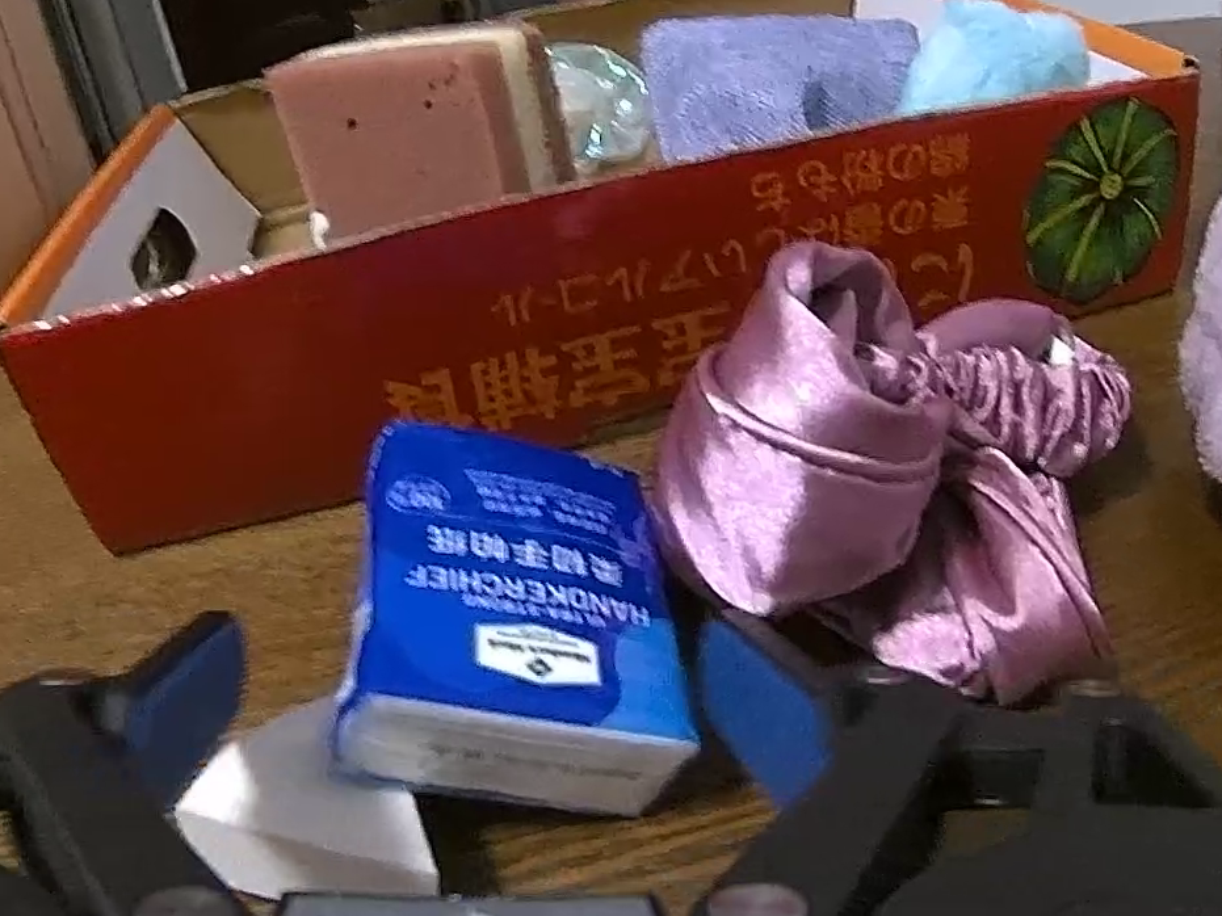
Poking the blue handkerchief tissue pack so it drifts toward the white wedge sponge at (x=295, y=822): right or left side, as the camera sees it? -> right
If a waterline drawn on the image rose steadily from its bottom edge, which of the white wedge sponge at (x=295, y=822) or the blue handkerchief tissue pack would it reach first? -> the white wedge sponge
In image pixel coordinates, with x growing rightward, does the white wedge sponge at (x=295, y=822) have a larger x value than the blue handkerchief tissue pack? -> no
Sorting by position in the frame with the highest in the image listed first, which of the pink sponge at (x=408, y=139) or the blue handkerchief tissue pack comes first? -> the pink sponge
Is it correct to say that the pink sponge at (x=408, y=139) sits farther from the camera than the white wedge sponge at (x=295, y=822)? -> yes
